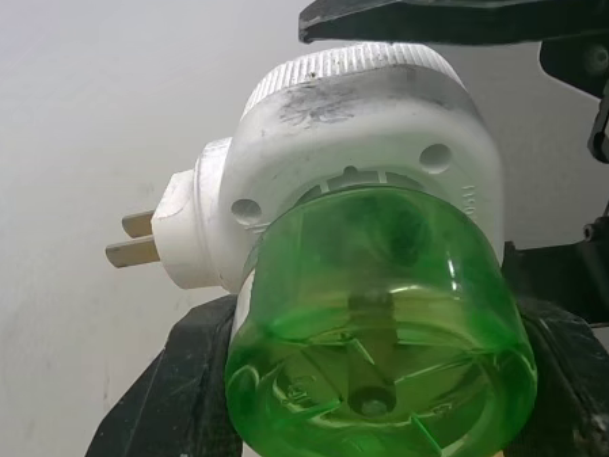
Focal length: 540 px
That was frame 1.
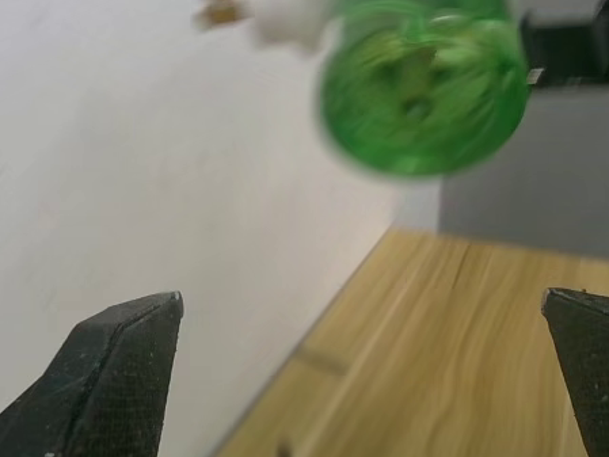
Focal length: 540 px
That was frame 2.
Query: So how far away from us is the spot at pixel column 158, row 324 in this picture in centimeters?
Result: 8.8 centimeters
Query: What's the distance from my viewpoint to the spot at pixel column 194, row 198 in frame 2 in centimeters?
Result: 27.6 centimeters
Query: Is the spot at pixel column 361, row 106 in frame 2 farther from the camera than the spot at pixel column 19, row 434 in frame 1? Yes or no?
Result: no
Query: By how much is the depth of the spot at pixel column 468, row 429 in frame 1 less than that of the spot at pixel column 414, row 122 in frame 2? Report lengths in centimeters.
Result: 4.4 centimeters
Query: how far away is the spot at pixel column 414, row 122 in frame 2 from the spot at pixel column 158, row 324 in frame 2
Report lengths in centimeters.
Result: 6.6 centimeters
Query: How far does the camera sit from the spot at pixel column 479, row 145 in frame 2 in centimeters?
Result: 11.6 centimeters
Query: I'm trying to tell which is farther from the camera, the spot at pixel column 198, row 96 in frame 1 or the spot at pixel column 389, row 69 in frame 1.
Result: the spot at pixel column 198, row 96 in frame 1
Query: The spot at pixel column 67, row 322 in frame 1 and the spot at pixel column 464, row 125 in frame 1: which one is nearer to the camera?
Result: the spot at pixel column 464, row 125 in frame 1
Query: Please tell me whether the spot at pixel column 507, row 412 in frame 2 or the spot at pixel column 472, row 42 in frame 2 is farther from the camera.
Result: the spot at pixel column 507, row 412 in frame 2
